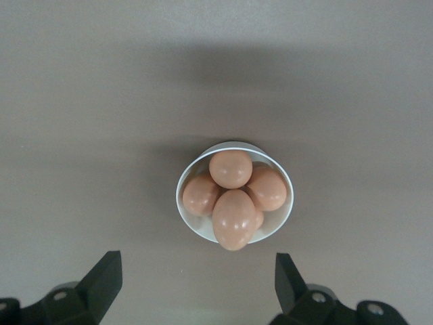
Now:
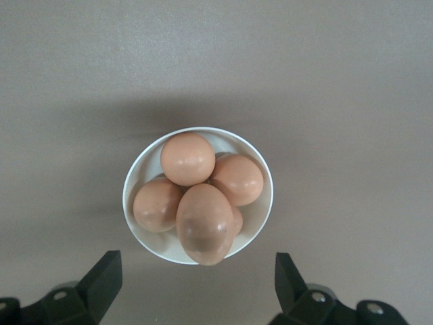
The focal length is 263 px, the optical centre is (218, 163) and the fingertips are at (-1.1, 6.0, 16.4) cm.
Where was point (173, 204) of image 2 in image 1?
[213, 199]
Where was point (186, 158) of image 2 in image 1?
[229, 170]
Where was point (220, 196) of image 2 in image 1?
[249, 202]
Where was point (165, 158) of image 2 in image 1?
[213, 166]
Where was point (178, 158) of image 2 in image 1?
[224, 168]
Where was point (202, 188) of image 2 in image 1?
[237, 194]
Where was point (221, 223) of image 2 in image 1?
[245, 222]
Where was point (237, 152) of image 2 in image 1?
[272, 166]
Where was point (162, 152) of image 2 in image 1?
[211, 160]
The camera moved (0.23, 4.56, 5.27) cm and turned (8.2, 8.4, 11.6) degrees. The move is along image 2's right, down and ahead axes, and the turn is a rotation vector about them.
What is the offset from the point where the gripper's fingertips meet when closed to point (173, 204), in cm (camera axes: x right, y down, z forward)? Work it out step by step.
In image 1: (213, 199)
Lens distortion: small
Without the rotation = (213, 199) rotated by (-8.2, -8.4, -11.6) degrees = (185, 243)
Disparity in y = 243 − 204 = 39 px
Pixels from centre = 243 − 163 = 80 px
Depth = (focal length × move down − pixels from centre × move ahead) / disparity = (263 × 4.56 − 80 × 5.27) / 39 = (1199.28 − 421.6) / 39 = 777.68 / 39 = 19.9 cm
Right of the camera = (x − centre x) × depth / focal length = (173 − 218) × 19.9 / 263 = -3.4 cm
Down from the camera = (y − centre y) × depth / focal length = (204 − 163) × 19.9 / 263 = 3.1 cm
Offset = (right, down, depth) − fingertips = (-3.4, 3.1, 19.9) − (-1.1, 6.0, 16.4) = (-2.3, -2.9, 3.5) cm
If I closed now, would that point be between the fingertips? no
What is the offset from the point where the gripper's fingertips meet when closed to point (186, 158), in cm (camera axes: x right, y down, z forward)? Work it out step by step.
In image 1: (229, 170)
Lens distortion: small
Without the rotation = (229, 170) rotated by (-8.2, -8.4, -11.6) degrees = (195, 210)
Disparity in y = 210 − 158 = 52 px
Pixels from centre = 210 − 163 = 47 px
Depth = (focal length × move down − pixels from centre × move ahead) / disparity = (263 × 4.56 − 47 × 5.27) / 52 = (1199.28 − 247.69) / 52 = 951.59 / 52 = 18.3 cm
Right of the camera = (x − centre x) × depth / focal length = (186 − 218) × 18.3 / 263 = -2.2 cm
Down from the camera = (y − centre y) × depth / focal length = (158 − 163) × 18.3 / 263 = -0.3 cm
Offset = (right, down, depth) − fingertips = (-2.2, -0.3, 18.3) − (-1.1, 6.0, 16.4) = (-1.1, -6.3, 1.9) cm
If I closed now, would that point be between the fingertips? no
